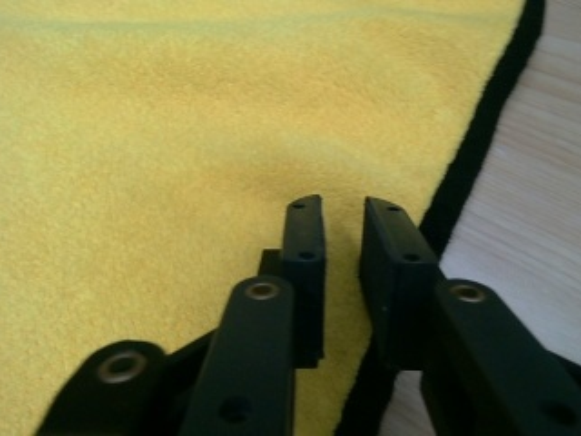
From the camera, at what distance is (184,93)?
141mm

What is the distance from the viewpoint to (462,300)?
0.065m

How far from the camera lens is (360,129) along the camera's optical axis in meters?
0.132

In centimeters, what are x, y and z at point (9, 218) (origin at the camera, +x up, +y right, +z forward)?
(0.0, -8.7, 12.6)

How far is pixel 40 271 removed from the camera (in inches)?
4.63

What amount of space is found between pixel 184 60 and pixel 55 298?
9.0 cm

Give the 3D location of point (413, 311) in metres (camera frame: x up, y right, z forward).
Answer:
(-0.018, 0.023, 0.074)

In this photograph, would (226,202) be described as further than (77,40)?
No

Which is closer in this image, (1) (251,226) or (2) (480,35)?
(1) (251,226)

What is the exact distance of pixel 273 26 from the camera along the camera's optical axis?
0.150 m

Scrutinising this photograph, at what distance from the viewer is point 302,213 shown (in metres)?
0.093

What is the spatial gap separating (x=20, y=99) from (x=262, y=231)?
105mm

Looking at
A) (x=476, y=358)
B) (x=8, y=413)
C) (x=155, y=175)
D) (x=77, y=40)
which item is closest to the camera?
(x=476, y=358)

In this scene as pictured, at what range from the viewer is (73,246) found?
0.121m

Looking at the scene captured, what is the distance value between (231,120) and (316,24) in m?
0.053

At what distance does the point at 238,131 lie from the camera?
0.133 m
